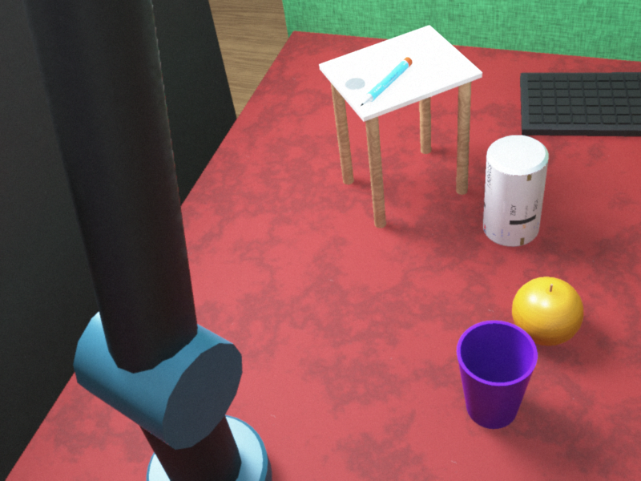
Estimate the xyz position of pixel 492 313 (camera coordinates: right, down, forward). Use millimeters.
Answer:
(190, 81, 850)

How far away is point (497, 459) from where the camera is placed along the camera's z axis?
28.83 inches

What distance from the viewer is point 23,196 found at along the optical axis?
972 mm

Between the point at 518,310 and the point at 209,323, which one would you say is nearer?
the point at 518,310

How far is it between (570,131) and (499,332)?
41.2 cm

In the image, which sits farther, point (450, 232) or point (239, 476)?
point (450, 232)

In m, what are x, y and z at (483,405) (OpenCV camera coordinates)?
(0.152, 0.154, 0.718)

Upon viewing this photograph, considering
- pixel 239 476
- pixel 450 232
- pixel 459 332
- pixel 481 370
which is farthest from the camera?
pixel 450 232

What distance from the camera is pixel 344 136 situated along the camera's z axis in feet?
3.15

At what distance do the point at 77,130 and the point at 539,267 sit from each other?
0.60 m

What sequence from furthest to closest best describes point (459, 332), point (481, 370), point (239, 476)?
1. point (459, 332)
2. point (481, 370)
3. point (239, 476)

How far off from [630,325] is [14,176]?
0.74m

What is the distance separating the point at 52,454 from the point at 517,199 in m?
0.56

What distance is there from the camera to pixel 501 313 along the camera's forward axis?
848mm

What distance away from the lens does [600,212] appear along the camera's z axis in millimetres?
935

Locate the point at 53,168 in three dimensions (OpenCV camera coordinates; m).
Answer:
(-0.354, -0.095, 1.018)

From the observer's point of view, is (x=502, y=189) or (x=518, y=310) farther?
(x=502, y=189)

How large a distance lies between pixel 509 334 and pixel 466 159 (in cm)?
28.5

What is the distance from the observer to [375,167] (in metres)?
0.89

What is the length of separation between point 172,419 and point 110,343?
0.07m

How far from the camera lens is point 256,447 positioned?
0.73 m

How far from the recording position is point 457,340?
0.83 metres

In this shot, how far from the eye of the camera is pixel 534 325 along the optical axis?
77.6 cm
